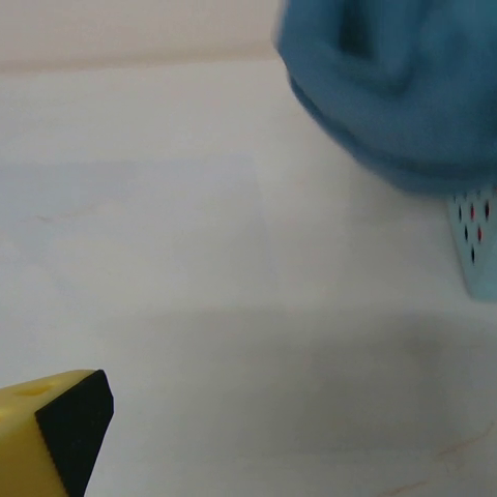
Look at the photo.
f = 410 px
Question: Calculate the tool-frame translation, excluding approach, that aligns the gripper with the blue cloth at (451, 95). No need to be exact. Say it as you would aloud.
Answer: Right by thirty-eight millimetres and up by sixty millimetres.

Question: What is the distance between the camera and the blue cloth at (451, 95)? No need to be exact. Say it as you would aloud.
Answer: One hundred seven millimetres.

